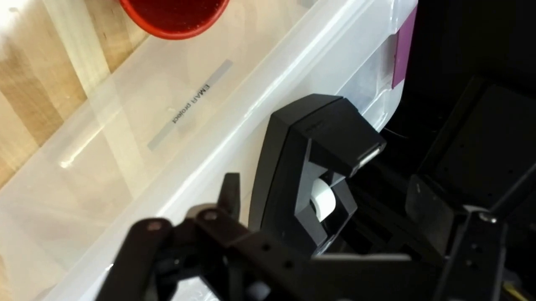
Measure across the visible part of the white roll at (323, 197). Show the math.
Real size ≈ 1.9 cm
Opposite edges: (312, 202), (334, 194)
Size in pixels = √((334 - 312)² + (202 - 194)²) = 23 px
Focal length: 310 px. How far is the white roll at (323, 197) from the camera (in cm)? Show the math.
Depth = focal length × real size / size in pixels = 310 × 1.9 / 23 = 25.6 cm
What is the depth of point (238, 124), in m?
0.189
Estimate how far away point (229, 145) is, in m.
0.192
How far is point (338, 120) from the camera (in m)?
0.200
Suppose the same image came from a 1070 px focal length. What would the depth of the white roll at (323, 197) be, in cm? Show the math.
Depth = focal length × real size / size in pixels = 1070 × 1.9 / 23 = 88.4 cm
